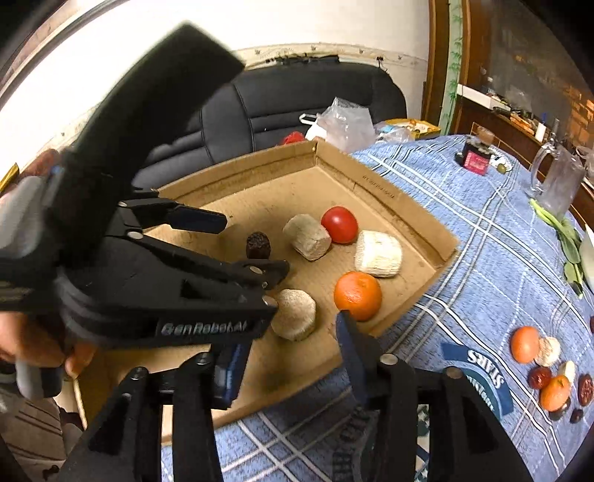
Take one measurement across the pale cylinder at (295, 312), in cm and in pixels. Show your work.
Real span ≈ 3.2 cm
Edge pixels: (290, 341), (300, 290)
Apparent span = √((300 - 290)² + (341 - 290)²) = 52 px
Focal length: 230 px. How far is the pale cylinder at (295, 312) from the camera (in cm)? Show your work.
Depth = focal length × real span / apparent span = 230 × 3.2 / 52 = 14.2 cm
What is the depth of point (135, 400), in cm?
4.9
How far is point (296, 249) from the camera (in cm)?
17.6
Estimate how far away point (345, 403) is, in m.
0.119
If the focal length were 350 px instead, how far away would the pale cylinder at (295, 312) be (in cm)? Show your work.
Depth = focal length × real span / apparent span = 350 × 3.2 / 52 = 21.5 cm
